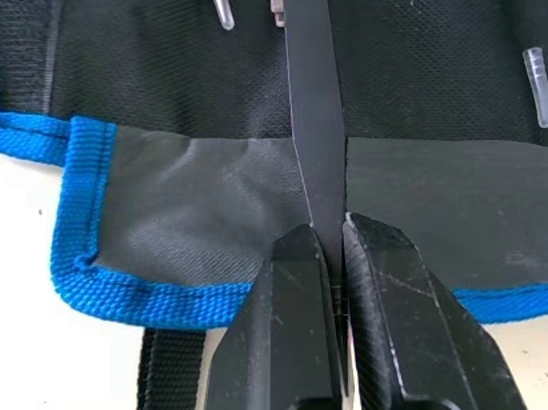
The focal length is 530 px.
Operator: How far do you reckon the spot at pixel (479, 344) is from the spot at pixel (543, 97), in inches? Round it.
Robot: 5 inches.
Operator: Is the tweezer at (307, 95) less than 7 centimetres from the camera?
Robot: No.
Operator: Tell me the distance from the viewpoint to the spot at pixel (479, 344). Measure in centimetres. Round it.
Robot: 6 centimetres.
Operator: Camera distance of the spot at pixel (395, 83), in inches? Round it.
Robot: 6 inches.
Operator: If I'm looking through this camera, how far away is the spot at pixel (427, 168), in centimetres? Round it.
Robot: 14 centimetres.
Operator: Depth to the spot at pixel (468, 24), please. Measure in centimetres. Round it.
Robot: 15 centimetres.
